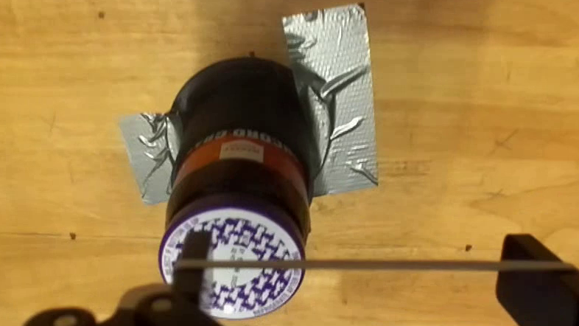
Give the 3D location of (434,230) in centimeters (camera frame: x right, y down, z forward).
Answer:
(10.2, 4.8, 38.9)

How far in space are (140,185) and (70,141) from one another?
0.055 metres

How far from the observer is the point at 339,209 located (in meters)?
0.382

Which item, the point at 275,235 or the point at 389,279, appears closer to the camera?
the point at 275,235

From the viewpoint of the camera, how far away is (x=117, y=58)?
1.081ft

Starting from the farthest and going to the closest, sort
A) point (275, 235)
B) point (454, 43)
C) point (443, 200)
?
1. point (443, 200)
2. point (454, 43)
3. point (275, 235)

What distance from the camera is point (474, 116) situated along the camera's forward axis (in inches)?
13.77

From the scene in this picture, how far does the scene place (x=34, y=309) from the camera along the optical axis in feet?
1.391

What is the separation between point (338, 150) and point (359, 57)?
63mm

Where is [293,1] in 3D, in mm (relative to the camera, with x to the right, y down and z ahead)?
(2, -93, 316)

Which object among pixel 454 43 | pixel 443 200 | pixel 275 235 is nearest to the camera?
pixel 275 235

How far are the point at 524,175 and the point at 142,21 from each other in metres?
0.265

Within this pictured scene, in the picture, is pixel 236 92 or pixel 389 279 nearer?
pixel 236 92

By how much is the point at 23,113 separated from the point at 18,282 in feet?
0.483

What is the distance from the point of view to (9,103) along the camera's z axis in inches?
13.48

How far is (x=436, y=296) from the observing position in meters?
0.417

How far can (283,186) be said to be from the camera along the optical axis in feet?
0.813

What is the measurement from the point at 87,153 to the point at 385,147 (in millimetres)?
200

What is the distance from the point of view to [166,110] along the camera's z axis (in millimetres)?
346

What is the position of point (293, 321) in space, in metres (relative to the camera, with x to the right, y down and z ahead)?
(0.003, 0.127, 0.431)

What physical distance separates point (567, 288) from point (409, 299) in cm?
29.9

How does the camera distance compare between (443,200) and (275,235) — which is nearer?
(275,235)

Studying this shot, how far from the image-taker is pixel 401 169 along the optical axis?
0.367m
